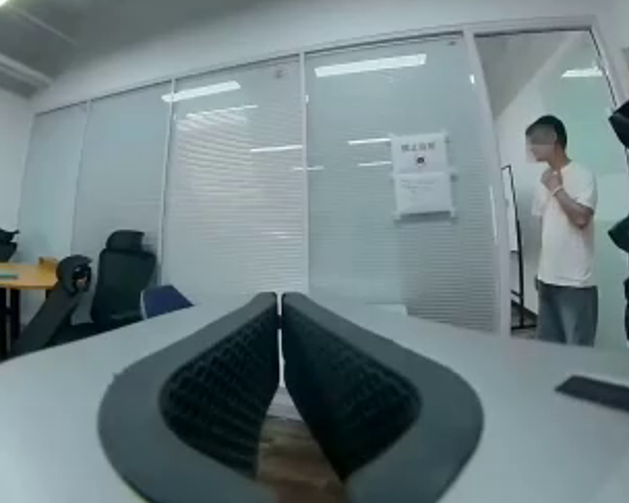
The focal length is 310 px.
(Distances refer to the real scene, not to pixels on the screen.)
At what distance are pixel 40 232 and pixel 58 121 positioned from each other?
114.4 cm

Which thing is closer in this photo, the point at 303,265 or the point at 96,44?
the point at 303,265

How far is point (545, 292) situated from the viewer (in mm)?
1627

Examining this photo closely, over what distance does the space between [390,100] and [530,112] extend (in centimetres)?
83.2

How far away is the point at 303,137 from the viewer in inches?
70.72

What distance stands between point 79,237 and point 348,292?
2.226m

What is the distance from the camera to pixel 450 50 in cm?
154.1

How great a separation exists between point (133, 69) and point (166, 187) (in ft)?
3.820

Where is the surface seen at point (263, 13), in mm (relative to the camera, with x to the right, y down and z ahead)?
(-340, -1667, 1759)

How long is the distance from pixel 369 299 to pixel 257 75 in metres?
1.576

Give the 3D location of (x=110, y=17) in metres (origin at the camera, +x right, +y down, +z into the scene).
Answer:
(-2.053, -2.193, 2.106)

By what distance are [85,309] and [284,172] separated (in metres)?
1.948

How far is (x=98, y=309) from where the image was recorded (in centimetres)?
198.5

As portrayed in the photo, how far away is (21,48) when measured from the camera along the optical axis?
224.3 cm

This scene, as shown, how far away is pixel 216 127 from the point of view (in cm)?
192.5

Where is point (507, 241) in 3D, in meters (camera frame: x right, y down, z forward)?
(1.028, -0.003, 1.603)

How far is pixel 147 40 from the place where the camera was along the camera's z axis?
2014mm

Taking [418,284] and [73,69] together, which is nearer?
[418,284]

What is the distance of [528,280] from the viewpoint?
1.639 metres

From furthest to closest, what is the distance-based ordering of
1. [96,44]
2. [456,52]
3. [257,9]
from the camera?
[96,44], [257,9], [456,52]

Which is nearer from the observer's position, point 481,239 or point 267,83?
point 481,239

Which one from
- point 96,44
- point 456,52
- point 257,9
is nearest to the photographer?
point 456,52

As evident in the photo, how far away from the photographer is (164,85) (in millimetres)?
2007
